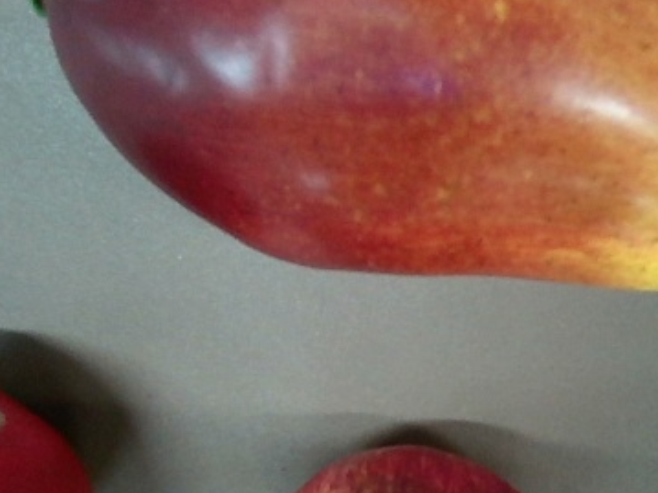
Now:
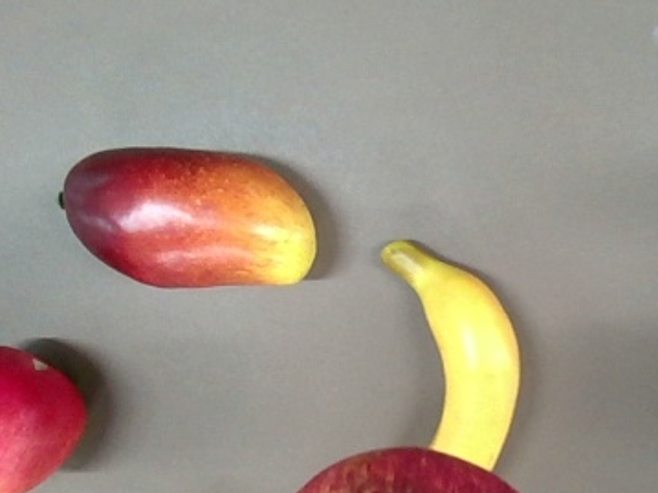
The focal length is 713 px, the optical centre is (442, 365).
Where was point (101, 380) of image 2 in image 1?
[132, 431]
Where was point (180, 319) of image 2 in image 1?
[320, 323]
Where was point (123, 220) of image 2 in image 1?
[232, 57]
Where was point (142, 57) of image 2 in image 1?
out of view
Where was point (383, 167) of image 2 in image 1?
out of view
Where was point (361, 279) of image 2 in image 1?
out of view
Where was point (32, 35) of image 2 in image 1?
out of view
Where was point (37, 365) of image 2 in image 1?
out of view
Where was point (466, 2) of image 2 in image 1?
out of view
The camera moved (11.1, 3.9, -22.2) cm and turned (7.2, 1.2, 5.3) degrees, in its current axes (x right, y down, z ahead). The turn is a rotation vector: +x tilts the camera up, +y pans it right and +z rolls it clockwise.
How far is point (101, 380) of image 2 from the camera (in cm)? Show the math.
Same point in image 1: (132, 431)
Lens distortion: small
Corrected for the turn = (132, 431) rotated by (-7.2, -1.2, -5.3) degrees = (119, 554)
Shift in y = 554 - 380 = 174 px
Pixels from centre = 554 - 365 = 189 px
Depth = (focal length × move down - pixels from centre × move ahead) / shift = (713 × 3.9 - 189 × (-22.2)) / 174 = (2780.7 - (-4195.8)) / 174 = 6976.5 / 174 = 40.1 cm
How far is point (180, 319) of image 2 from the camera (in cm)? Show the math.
Same point in image 1: (320, 323)
Lens distortion: small
Corrected for the turn = (320, 323) rotated by (-7.2, -1.2, -5.3) degrees = (305, 425)
Shift in x = 305 - 180 = 125 px
Pixels from centre = 305 - 442 = -137 px
Depth = (focal length × move right - pixels from centre × move ahead) / shift = (713 × 11.1 - (-137) × (-22.2)) / 125 = (7914.3 - 3041.4) / 125 = 4872.9 / 125 = 39.0 cm
